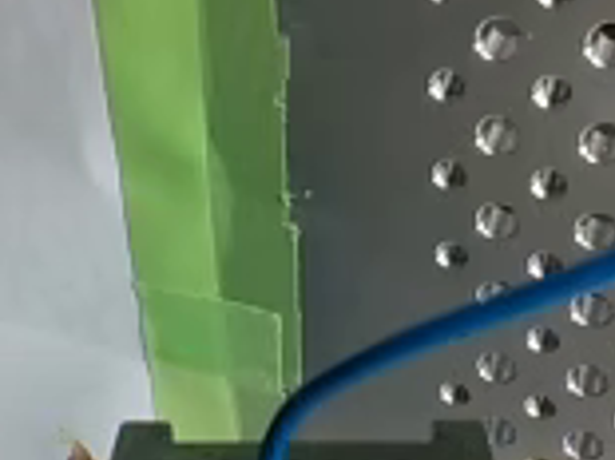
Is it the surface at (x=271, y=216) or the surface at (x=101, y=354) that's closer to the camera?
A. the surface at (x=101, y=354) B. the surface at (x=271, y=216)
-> B
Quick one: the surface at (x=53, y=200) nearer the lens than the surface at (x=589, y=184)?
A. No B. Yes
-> A
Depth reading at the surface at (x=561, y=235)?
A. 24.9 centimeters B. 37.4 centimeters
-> A
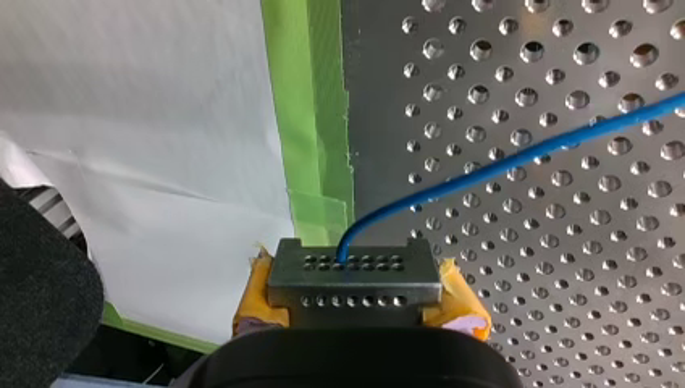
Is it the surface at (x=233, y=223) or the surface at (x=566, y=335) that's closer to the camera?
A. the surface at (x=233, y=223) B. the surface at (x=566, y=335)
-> B
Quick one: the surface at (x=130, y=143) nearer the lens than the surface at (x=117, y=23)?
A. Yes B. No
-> B
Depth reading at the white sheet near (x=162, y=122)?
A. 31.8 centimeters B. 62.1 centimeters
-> A
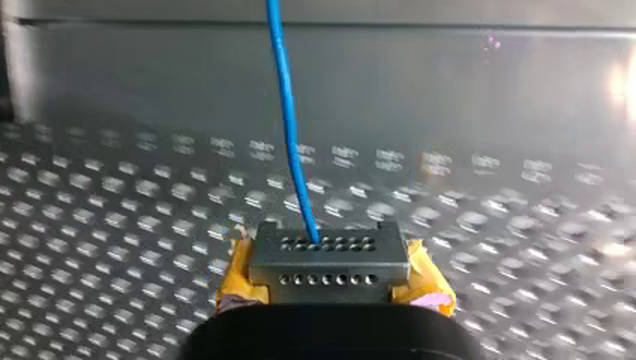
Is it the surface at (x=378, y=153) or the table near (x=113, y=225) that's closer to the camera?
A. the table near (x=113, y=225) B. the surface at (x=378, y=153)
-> B
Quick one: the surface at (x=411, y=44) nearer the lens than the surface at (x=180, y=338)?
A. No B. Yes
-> B
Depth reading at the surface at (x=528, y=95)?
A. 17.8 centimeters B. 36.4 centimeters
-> A
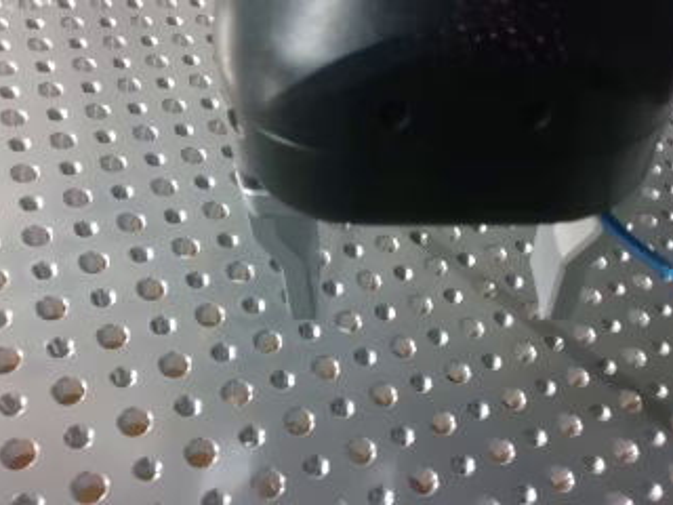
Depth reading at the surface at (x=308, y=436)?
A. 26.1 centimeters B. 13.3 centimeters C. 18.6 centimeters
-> C
